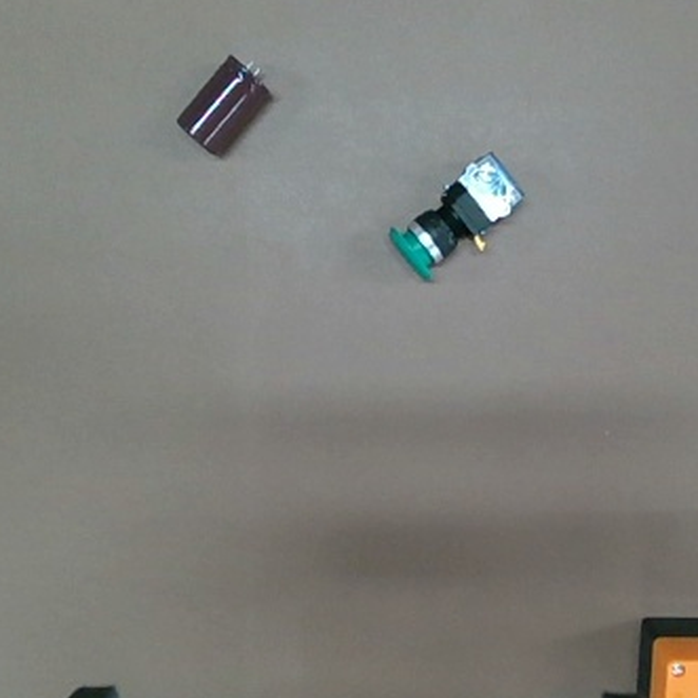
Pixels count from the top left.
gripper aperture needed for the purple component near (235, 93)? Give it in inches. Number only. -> 1.2
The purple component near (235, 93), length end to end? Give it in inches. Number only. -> 2.2
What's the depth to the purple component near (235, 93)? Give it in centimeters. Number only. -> 47.2
